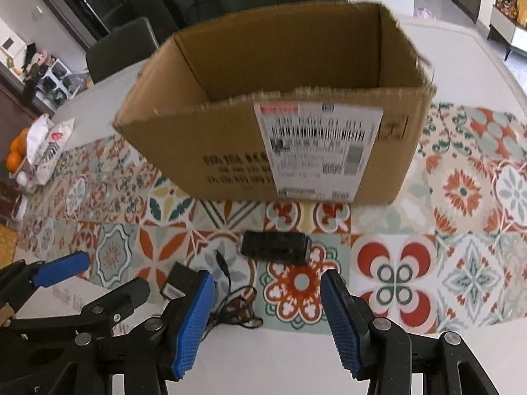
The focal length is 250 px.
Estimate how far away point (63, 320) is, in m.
0.089
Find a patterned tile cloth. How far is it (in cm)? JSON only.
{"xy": [469, 247], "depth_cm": 19.7}
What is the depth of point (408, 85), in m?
0.137
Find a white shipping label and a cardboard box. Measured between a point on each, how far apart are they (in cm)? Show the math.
White shipping label: pixel (318, 146), depth ≈ 16.4 cm
Cardboard box: pixel (196, 109), depth ≈ 14.4 cm
Difference in the image plane ≈ 8.2 cm
Depth difference = 16.4 − 14.4 = 2.0 cm
Distance = √(difference in the image plane² + depth difference²) = √(8.2² + 2.0²) = 8.4 cm
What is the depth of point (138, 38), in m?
0.549
